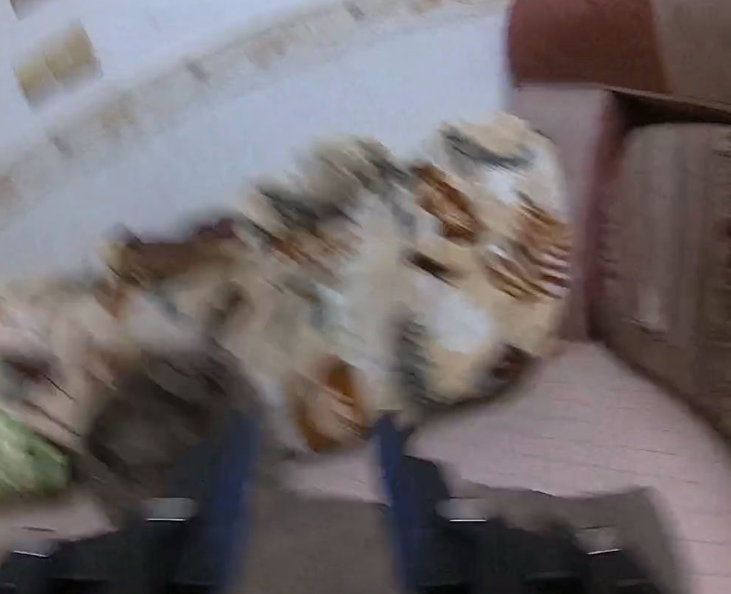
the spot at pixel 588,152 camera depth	56.4 cm
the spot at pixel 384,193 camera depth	69.9 cm
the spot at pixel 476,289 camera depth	60.1 cm
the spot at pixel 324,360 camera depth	57.9 cm
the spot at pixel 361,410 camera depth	56.7 cm
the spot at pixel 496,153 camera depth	63.3 cm
